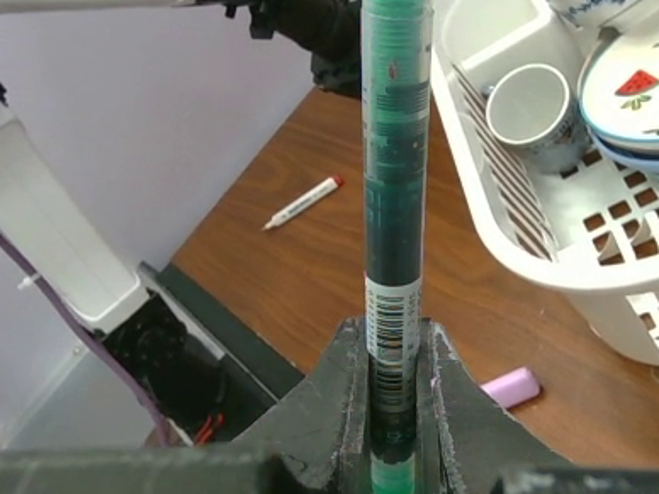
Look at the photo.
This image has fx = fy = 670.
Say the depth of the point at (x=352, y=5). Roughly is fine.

About 692 mm

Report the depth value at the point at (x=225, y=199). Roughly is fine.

About 892 mm

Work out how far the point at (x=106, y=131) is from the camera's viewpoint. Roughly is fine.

About 829 mm

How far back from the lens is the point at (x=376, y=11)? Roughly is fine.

About 89 mm

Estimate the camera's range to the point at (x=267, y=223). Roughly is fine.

About 804 mm

